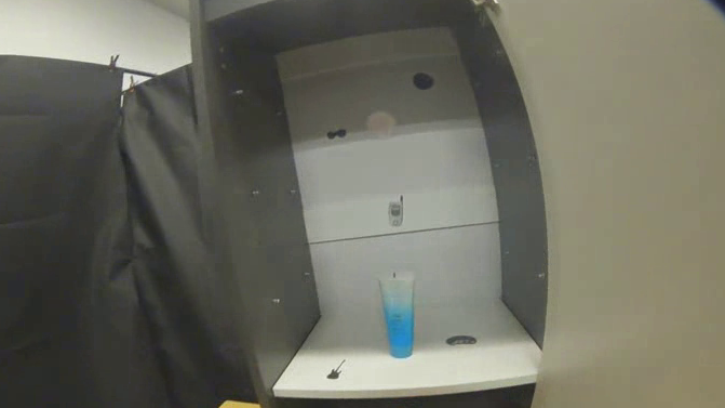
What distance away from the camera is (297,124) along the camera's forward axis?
26.68 inches

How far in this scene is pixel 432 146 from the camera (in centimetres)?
64.5

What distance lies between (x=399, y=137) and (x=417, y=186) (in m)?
0.110

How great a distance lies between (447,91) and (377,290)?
457mm

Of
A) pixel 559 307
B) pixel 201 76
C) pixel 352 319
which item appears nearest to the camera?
pixel 559 307

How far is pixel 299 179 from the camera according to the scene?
0.667 meters

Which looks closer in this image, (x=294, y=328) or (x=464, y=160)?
(x=294, y=328)

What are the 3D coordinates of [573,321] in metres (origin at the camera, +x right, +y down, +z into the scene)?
(0.207, 0.114, 0.278)

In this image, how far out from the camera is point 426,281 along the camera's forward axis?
62.7 centimetres

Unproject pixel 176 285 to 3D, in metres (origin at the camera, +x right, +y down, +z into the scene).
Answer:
(-0.570, 0.271, 0.954)

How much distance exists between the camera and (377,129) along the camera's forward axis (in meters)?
0.661

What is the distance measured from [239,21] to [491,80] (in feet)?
1.246

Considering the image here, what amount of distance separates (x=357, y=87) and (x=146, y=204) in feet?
2.616

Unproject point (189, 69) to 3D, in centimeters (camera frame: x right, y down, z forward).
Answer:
(-58.4, -58.8, 109.1)

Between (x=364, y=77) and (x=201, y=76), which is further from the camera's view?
(x=364, y=77)

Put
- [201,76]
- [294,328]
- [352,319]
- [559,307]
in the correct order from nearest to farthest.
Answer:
1. [559,307]
2. [201,76]
3. [294,328]
4. [352,319]

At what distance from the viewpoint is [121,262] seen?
0.909 metres

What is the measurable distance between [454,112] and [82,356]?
1.161 m

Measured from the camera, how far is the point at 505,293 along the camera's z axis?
1.918 ft

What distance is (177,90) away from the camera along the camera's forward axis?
108.3 centimetres

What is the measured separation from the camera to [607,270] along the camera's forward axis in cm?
23.0

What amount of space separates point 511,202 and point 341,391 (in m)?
0.402
